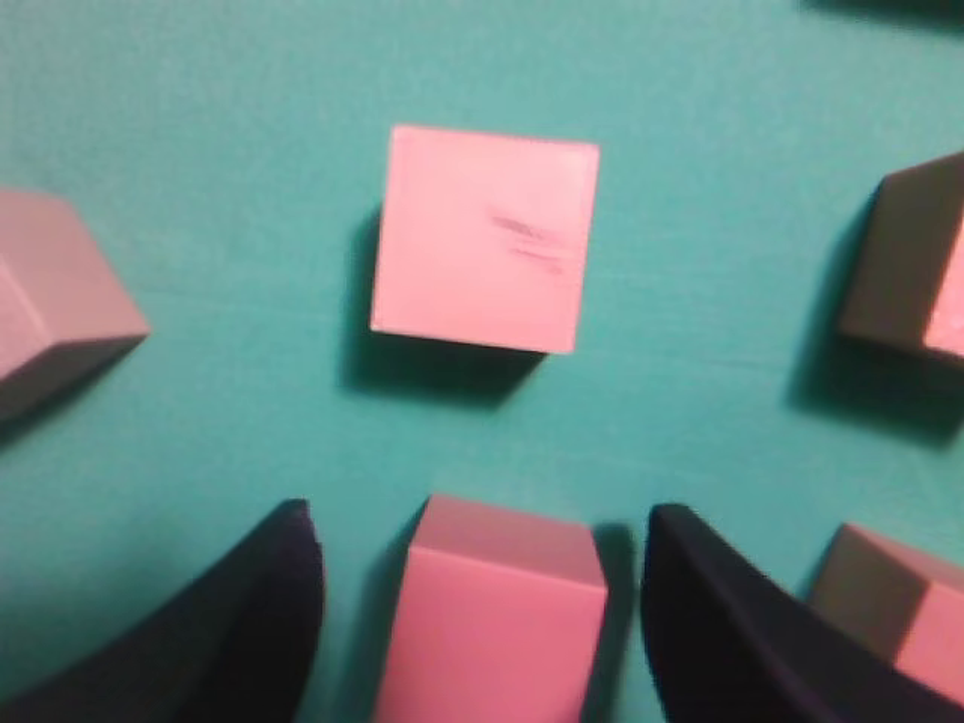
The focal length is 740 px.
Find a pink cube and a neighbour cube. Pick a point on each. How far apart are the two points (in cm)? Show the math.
Pink cube: pixel (503, 586), depth ≈ 11.1 cm
Neighbour cube: pixel (906, 300), depth ≈ 11.4 cm
Difference in the image plane ≈ 7.5 cm
Depth difference = 11.4 - 11.1 = 0.3 cm
Total distance = √(difference in the image plane² + depth difference²) = √(7.5² + 0.3²) = 7.5 cm
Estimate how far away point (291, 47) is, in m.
0.135
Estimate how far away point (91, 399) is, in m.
0.141
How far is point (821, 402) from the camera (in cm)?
13.5
